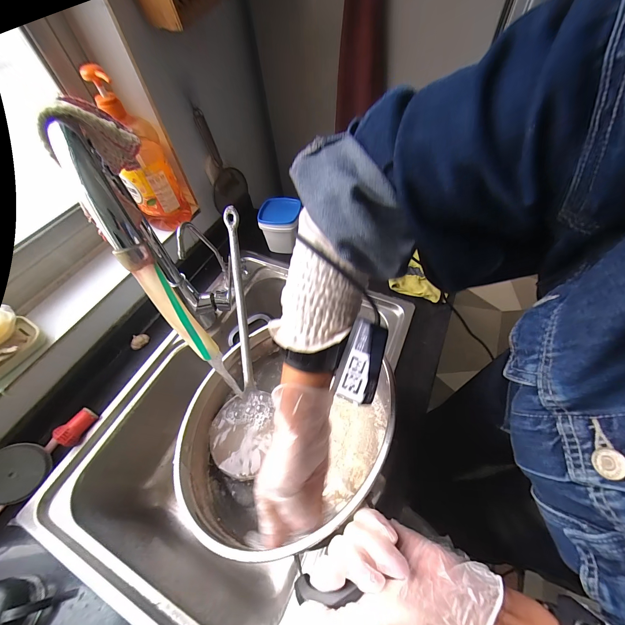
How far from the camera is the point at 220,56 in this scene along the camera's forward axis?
63.5 centimetres

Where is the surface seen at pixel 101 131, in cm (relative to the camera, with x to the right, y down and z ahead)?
(-17.5, -15.0, 23.3)

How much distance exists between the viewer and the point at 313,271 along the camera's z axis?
23.3cm

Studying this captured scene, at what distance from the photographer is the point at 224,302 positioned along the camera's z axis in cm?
55.0

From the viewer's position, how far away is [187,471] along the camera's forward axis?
35.0 centimetres

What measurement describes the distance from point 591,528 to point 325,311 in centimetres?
22.2

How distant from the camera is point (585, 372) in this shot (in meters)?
0.15

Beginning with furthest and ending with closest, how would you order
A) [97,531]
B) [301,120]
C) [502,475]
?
1. [301,120]
2. [502,475]
3. [97,531]

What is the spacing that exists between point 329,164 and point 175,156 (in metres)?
0.49

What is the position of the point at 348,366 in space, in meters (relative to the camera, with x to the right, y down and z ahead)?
(0.030, 0.045, 0.236)

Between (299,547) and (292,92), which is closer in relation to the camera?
(299,547)

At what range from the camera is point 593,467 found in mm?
163

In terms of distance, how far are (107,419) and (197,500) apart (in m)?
0.29

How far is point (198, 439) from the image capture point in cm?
39.6

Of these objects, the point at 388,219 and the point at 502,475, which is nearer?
the point at 388,219

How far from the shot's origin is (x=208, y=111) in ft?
2.59

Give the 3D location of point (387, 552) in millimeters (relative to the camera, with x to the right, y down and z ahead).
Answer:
(55, 174, 204)

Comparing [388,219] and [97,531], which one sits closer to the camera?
[388,219]

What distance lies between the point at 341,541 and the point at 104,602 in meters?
0.38

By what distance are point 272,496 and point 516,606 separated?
18.5cm

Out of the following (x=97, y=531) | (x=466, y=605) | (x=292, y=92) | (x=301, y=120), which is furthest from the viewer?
(x=301, y=120)

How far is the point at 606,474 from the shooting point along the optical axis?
0.16 meters

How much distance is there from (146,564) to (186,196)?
2.172 ft
